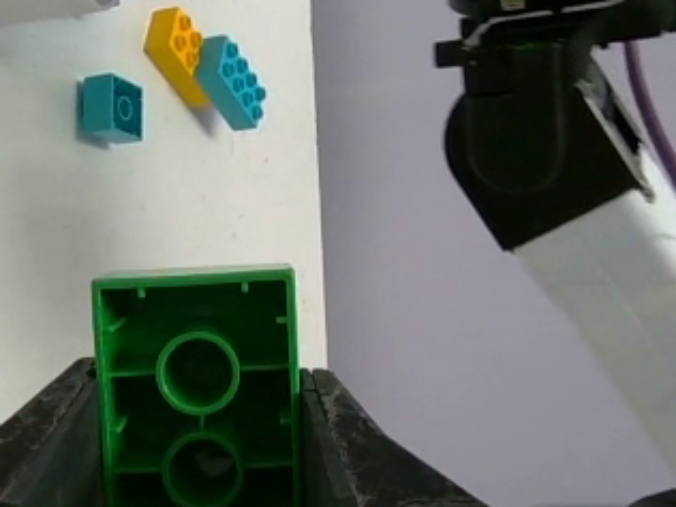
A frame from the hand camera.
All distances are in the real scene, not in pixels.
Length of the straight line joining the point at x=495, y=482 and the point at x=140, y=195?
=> ~483 mm.
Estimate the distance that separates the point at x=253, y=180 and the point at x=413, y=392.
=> ~297 mm.
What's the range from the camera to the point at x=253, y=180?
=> ~673 mm.
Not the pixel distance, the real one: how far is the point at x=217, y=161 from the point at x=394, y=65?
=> ~306 mm.
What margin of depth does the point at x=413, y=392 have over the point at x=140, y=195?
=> ~332 mm.
